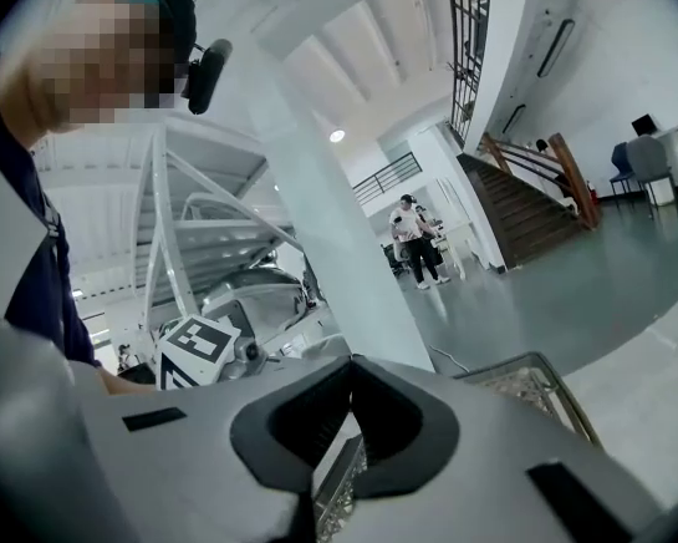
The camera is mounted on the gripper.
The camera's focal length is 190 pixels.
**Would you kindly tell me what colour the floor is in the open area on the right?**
The floor there is a grey-green colour.

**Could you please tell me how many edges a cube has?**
Twelve edges

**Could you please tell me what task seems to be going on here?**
Possibly handling items with a gripper

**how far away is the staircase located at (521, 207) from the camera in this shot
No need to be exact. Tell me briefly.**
Its depth is about 2.0 metres.

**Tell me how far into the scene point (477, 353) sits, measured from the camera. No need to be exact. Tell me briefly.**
Somewhere near 1.1 metres.

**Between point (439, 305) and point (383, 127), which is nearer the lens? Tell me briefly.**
Pretty sure it's point (439, 305).

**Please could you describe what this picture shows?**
A wide-angle view past a gripper's black fingers shows a bright indoor hall with a person close by on the left, a pale pillar, a few people in the background, stairs and some chairs.

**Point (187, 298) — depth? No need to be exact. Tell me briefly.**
The camera is 0.4 metres from point (187, 298).

